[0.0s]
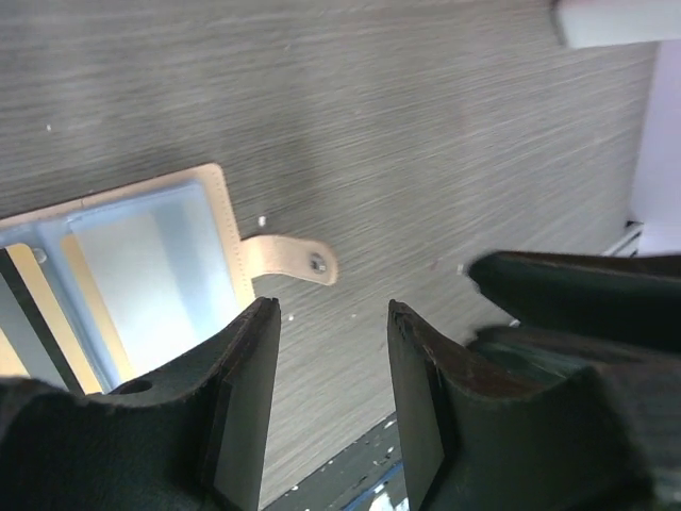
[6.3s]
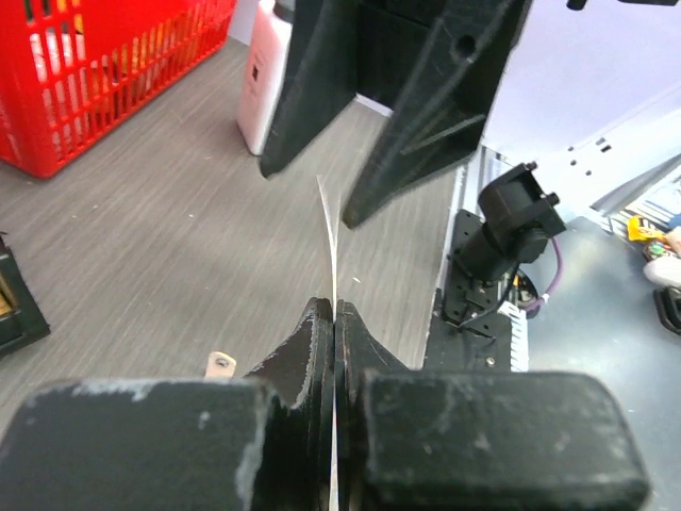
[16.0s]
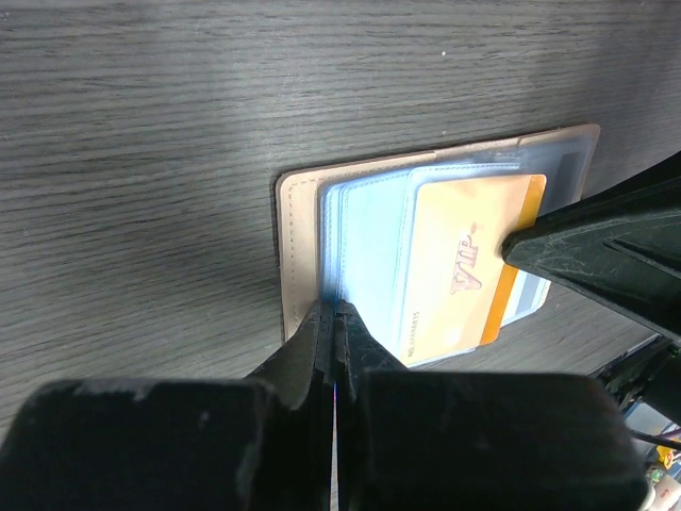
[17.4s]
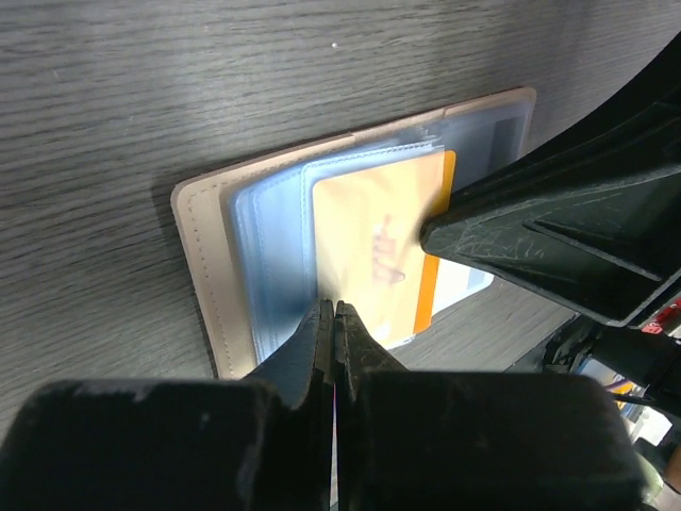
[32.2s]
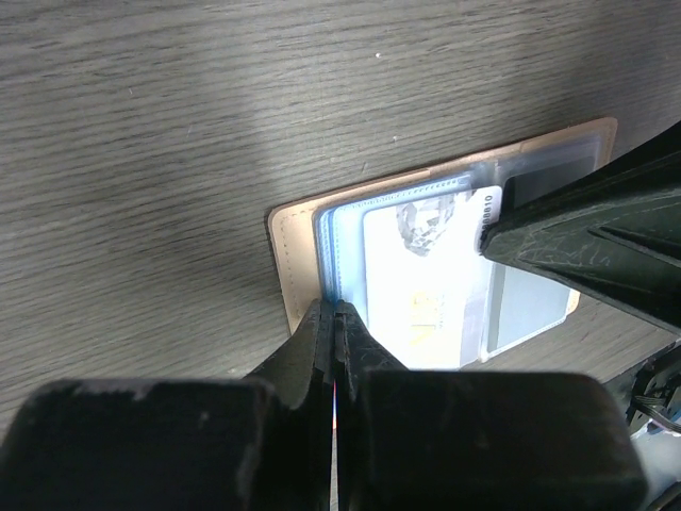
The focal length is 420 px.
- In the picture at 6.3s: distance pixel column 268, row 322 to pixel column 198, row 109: 32.1 centimetres
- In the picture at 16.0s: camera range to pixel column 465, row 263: 17.0 centimetres
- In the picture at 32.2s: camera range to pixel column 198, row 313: 13.3 centimetres
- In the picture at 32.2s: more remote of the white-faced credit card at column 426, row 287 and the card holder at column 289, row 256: the white-faced credit card
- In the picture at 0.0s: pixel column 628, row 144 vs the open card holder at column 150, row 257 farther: pixel column 628, row 144
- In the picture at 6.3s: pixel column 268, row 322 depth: 40.6 centimetres
